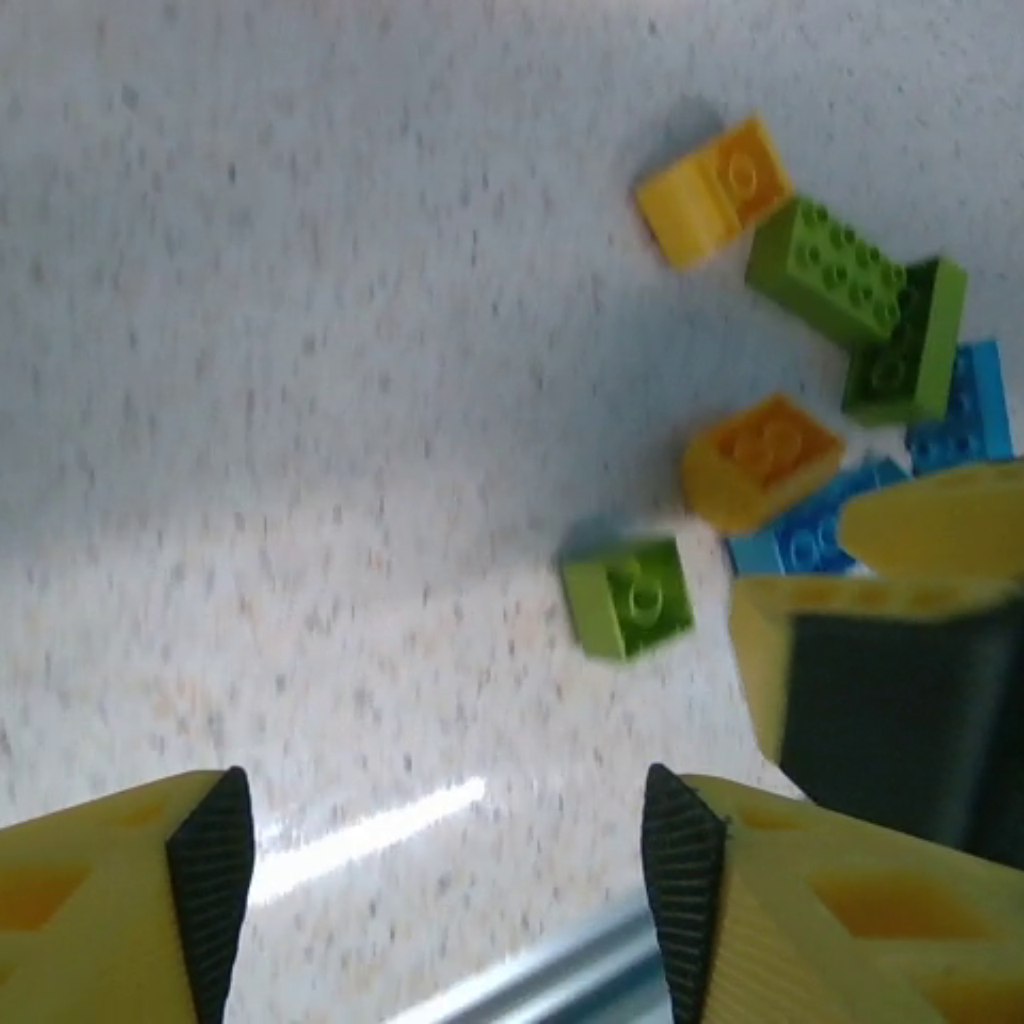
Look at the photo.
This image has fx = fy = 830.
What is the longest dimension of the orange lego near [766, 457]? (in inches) 2.1
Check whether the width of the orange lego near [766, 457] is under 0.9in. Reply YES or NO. NO
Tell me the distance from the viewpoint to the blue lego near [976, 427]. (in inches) 13.1
